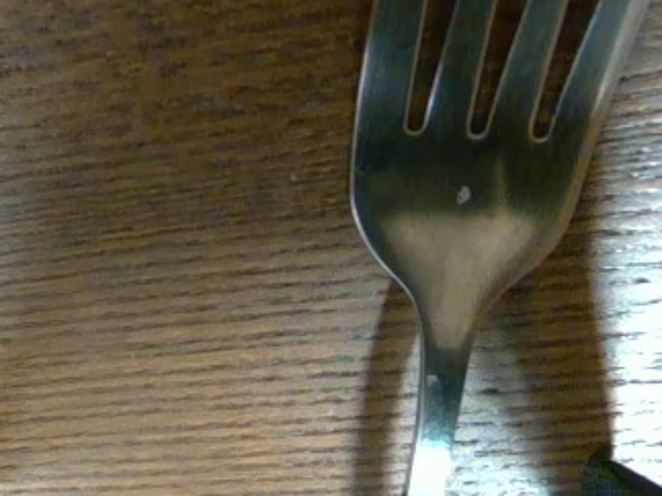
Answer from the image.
### You're looking through the wrist camera. How would you move to aim straight at the metal fork at (482,189), in inches? Write numbers in words.
Right: one inch and up: two inches

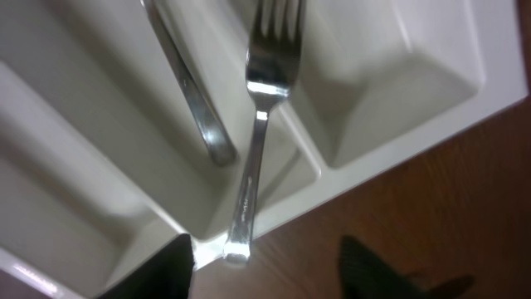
### You're looking through the wrist camera. How would you move to aim straight at the container at (398,108), in inches? Write numbers in words.
Right: three inches and up: one inch

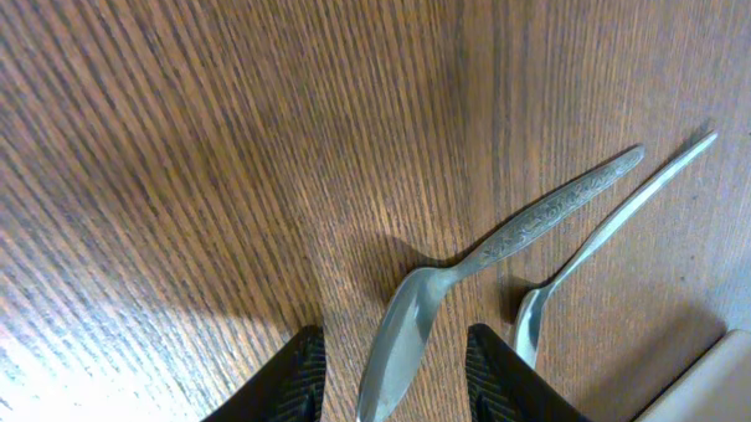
### You're looking through the wrist camera. How would you move to aim straight at the white plastic cutlery tray at (739,376), in inches? Write numbers in words.
Right: eight inches and down: five inches

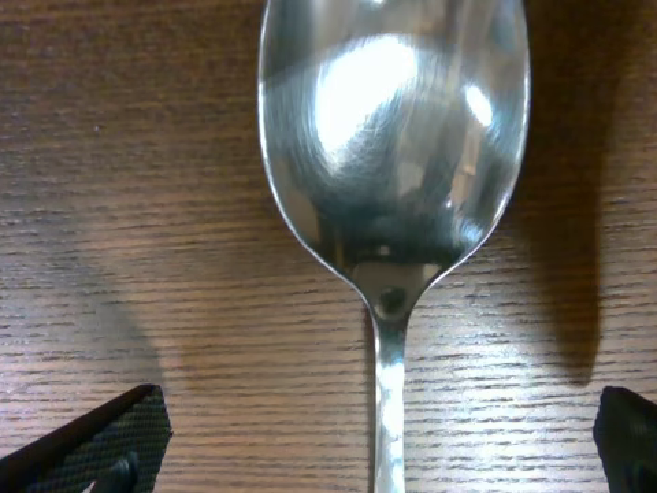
### You're looking through the wrist camera. How would you move to aim straight at the large metal spoon at (388,152), in inches? Write numbers in words.
Right: zero inches and up: two inches

